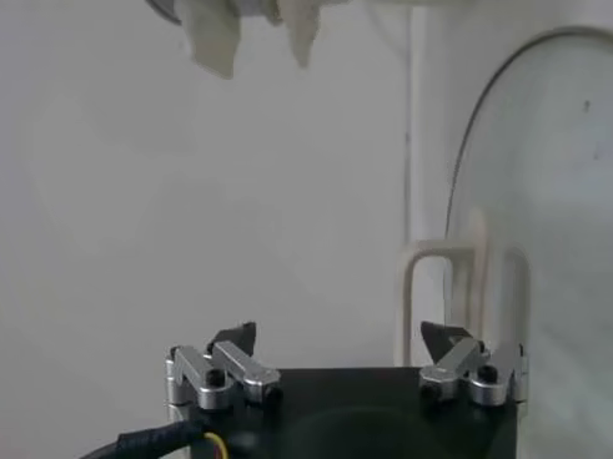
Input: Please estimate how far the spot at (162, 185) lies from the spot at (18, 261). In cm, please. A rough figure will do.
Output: 27 cm.
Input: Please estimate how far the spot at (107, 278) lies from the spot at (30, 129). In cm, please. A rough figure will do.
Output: 25 cm.
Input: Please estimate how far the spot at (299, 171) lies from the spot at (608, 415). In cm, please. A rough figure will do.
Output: 47 cm.
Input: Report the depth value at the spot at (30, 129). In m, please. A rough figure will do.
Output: 0.62 m.
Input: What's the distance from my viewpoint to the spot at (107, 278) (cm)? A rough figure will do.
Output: 65 cm.
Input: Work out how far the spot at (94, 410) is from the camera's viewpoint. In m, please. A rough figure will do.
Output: 0.69 m.
